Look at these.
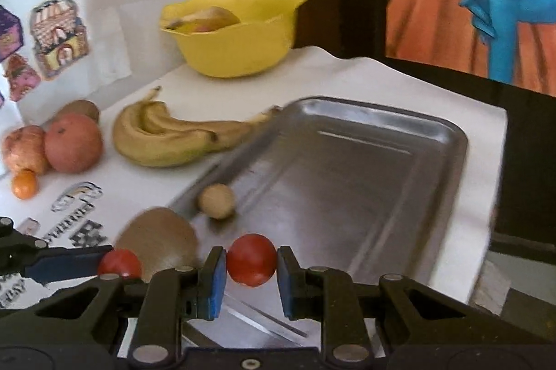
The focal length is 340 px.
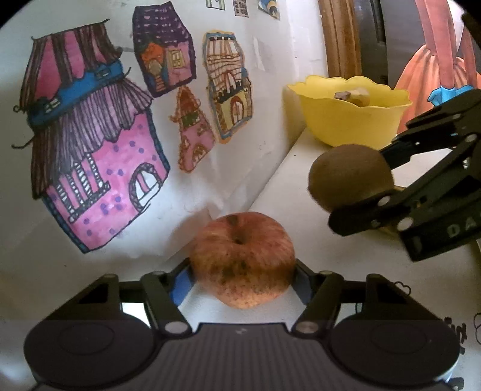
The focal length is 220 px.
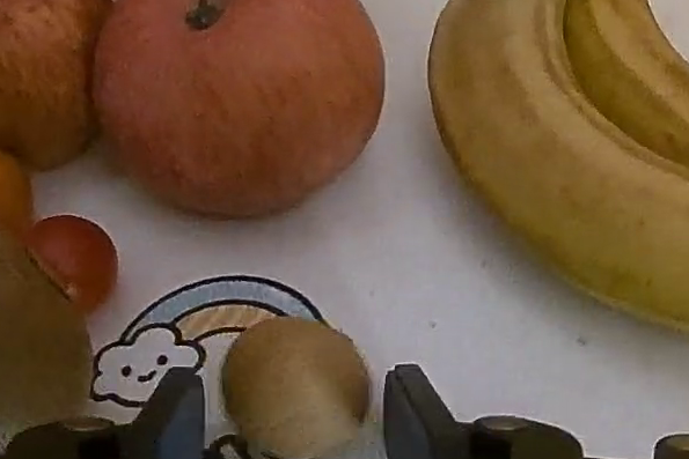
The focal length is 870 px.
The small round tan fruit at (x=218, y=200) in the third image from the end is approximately 3.0 cm in width.
